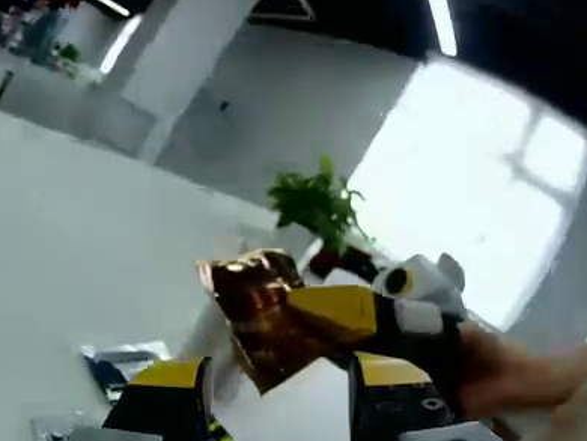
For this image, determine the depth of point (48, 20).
2.35 m.

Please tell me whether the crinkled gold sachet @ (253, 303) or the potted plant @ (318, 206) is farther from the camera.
The potted plant.

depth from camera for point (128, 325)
0.35 m.

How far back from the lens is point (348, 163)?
2.58 m.

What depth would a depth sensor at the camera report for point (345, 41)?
2.78 m.

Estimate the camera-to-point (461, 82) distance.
2.28 m.

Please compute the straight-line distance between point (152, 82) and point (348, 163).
1.81 m.

